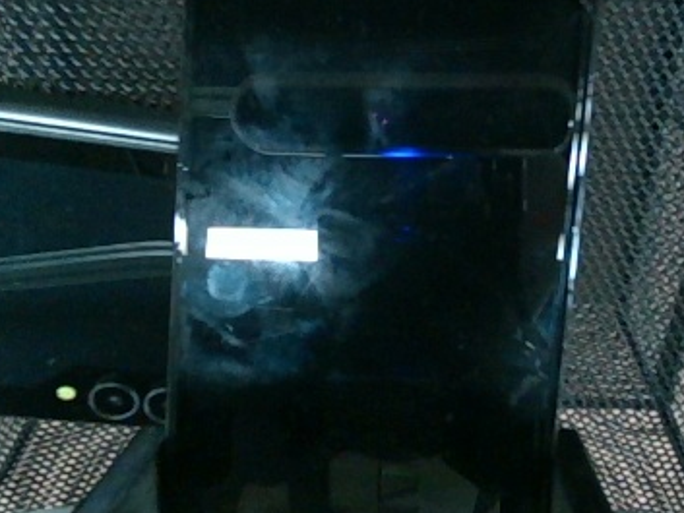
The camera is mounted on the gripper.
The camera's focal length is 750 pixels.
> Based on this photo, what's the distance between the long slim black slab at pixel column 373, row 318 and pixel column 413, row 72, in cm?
4.5 centimeters.
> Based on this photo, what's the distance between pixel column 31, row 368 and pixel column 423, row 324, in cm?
10.6 centimeters.
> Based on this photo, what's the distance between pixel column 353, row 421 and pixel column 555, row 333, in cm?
4.0 centimeters.
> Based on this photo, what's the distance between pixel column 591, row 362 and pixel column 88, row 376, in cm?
21.5 centimeters.
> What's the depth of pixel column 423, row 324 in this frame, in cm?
13.7 centimeters.
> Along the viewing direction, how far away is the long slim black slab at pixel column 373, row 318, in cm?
13.7 centimeters.
